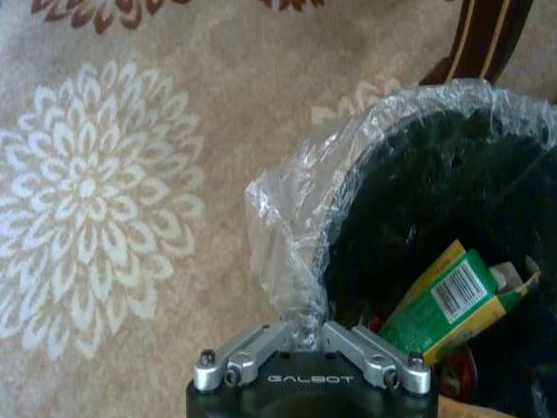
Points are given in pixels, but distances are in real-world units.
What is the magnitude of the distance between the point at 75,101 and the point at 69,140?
0.070m

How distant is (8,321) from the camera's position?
1.811 ft

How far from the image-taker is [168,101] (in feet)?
2.122

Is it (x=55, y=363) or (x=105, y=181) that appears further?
(x=105, y=181)

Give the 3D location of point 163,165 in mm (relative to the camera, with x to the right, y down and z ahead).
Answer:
(-221, -63, 604)

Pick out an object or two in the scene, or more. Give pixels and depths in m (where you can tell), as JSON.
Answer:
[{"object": "carved table leg", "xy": [486, 24], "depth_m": 0.439}, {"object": "barcode", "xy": [448, 301]}]

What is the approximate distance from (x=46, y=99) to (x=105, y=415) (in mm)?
521

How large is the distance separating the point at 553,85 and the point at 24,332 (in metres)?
1.045

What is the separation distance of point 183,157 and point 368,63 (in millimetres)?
401

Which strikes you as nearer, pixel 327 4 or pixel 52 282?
pixel 52 282

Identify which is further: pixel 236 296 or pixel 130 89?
pixel 130 89

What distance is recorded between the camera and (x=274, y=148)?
0.594 m

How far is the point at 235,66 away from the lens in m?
0.659

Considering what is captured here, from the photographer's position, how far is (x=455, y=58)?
0.516 m

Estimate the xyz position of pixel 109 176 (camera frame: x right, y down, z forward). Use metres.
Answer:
(-0.335, -0.048, 0.620)

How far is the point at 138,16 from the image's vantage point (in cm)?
71.6

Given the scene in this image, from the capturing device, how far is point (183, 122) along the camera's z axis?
0.627m

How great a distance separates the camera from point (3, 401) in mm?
513
